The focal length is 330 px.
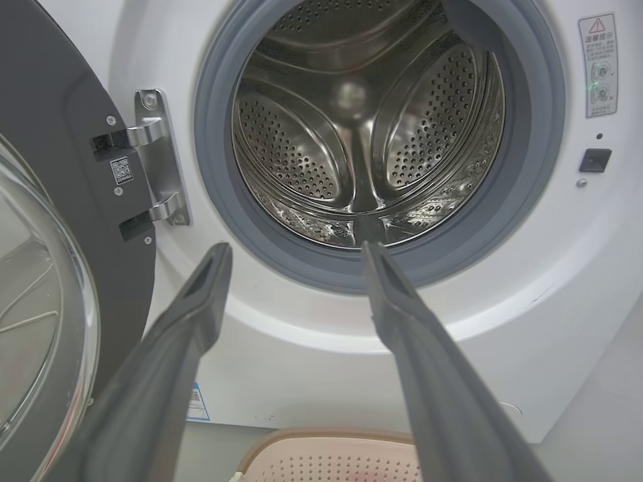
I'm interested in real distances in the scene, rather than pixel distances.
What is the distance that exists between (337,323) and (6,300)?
0.336 metres

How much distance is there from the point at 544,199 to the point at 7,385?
495 millimetres

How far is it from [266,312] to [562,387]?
1.368 feet

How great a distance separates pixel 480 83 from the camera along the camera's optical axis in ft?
2.122

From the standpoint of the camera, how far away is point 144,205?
0.980 ft

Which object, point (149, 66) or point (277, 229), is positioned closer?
point (149, 66)

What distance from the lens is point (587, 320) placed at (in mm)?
393

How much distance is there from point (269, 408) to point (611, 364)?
69.2 cm

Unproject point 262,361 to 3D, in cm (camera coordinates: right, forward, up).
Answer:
(-8.3, 46.0, -16.8)

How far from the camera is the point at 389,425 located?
0.528 m

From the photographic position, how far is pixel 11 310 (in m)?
0.223

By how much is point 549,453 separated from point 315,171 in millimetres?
654

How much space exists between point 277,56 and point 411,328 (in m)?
0.647

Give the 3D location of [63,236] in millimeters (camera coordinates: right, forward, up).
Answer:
(-139, 169, 2)

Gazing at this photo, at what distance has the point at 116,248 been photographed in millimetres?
280

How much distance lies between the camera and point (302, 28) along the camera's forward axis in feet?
1.895

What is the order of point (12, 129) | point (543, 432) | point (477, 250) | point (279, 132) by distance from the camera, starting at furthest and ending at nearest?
point (279, 132)
point (543, 432)
point (477, 250)
point (12, 129)

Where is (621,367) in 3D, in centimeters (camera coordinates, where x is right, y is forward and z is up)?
(60.8, 68.6, -25.8)

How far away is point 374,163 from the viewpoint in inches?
28.32

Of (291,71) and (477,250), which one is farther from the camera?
(291,71)

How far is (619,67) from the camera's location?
0.271m

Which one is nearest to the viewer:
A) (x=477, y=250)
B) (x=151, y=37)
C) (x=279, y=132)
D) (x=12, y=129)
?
(x=12, y=129)

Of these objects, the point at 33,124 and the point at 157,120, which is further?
the point at 157,120
